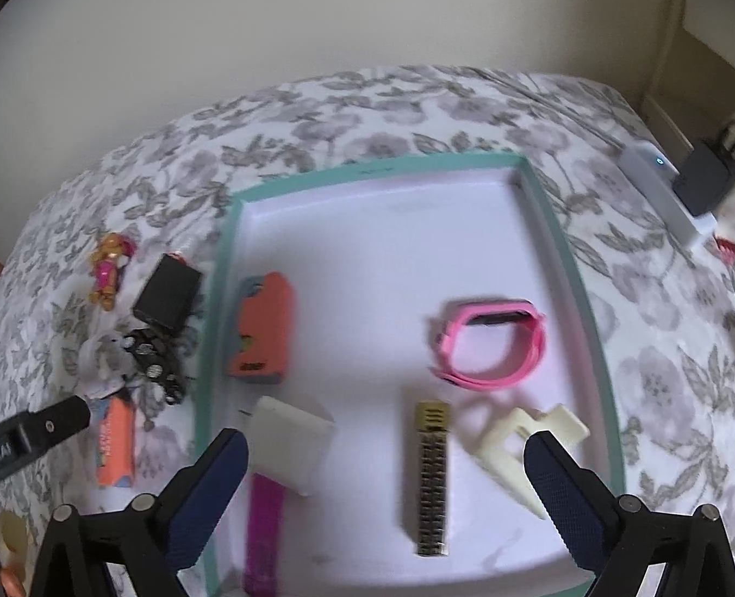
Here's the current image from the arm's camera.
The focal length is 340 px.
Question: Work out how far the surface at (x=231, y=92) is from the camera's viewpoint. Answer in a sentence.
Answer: The z-distance from the camera to the surface at (x=231, y=92) is 417 mm.

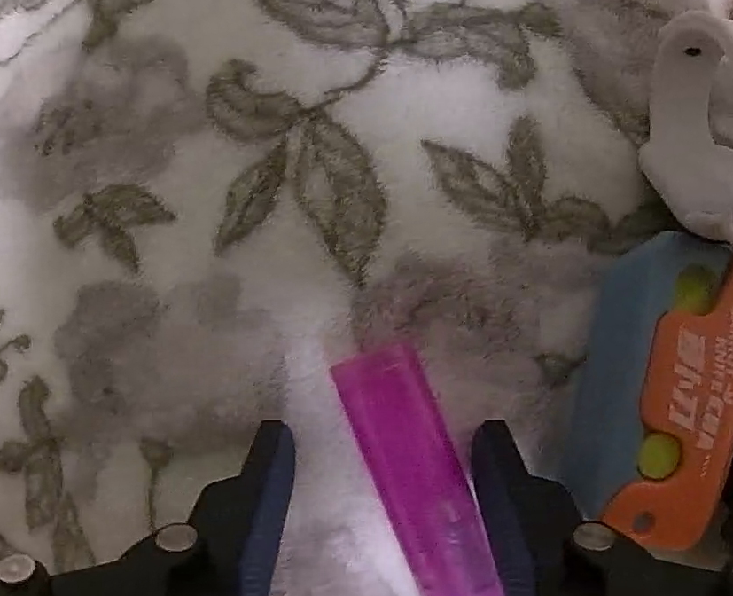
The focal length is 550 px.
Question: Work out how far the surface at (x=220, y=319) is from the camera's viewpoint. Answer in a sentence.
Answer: The z-distance from the camera to the surface at (x=220, y=319) is 129 mm.

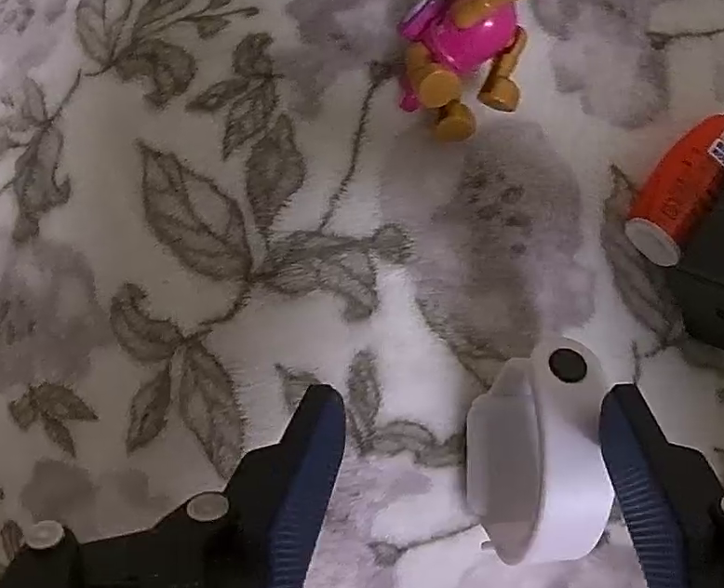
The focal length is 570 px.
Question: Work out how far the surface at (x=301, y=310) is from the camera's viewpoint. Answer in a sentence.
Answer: The z-distance from the camera to the surface at (x=301, y=310) is 170 mm.

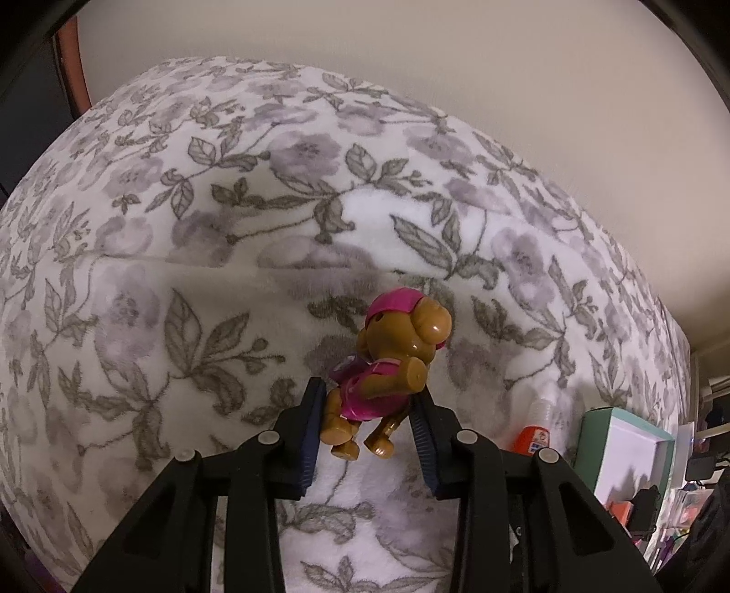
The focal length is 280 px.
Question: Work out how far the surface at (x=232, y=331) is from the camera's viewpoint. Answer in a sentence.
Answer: The z-distance from the camera to the surface at (x=232, y=331) is 146 mm.

